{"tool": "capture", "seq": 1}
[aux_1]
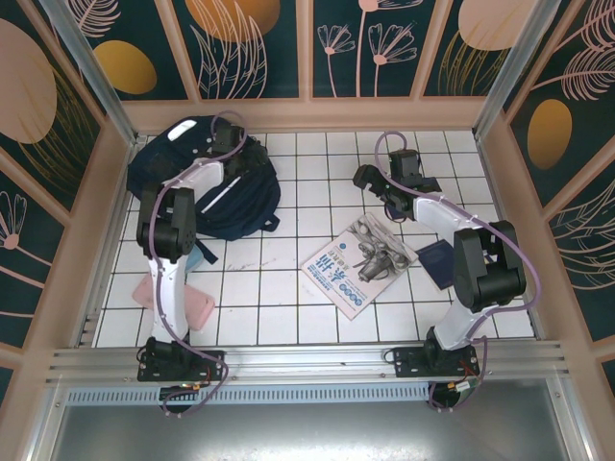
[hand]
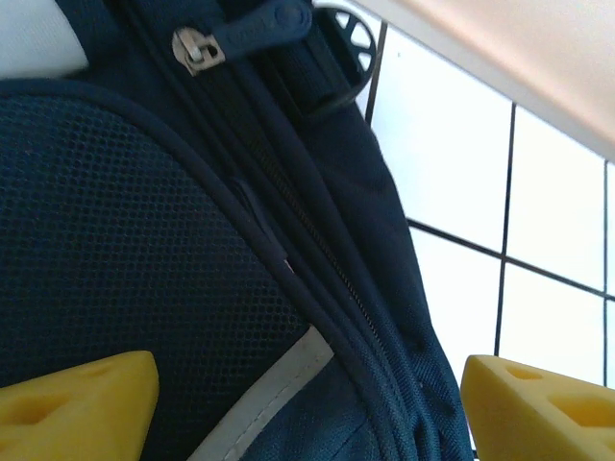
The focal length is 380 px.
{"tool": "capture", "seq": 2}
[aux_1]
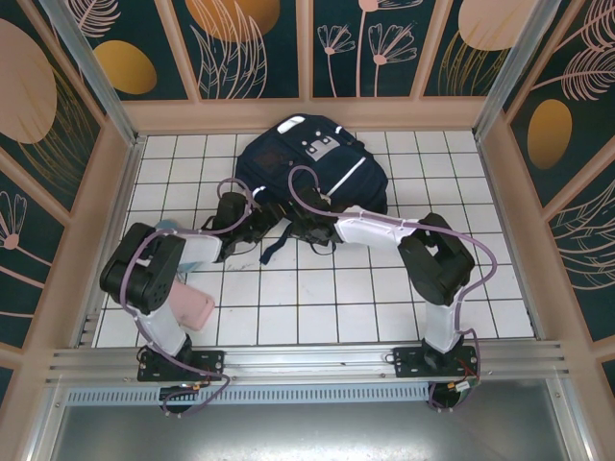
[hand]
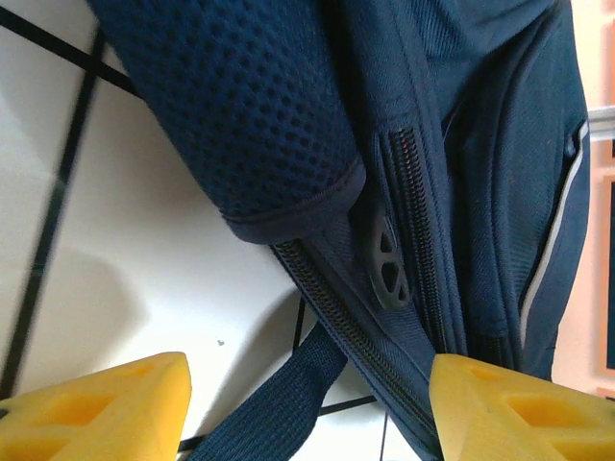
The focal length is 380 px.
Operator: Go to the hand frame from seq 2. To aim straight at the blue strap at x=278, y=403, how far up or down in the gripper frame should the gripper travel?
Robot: 0.035 m down
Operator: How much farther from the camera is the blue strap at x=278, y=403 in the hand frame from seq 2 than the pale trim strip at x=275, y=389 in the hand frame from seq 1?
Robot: 0.039 m
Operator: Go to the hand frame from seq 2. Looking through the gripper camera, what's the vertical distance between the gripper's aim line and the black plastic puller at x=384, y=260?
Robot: 0.021 m up
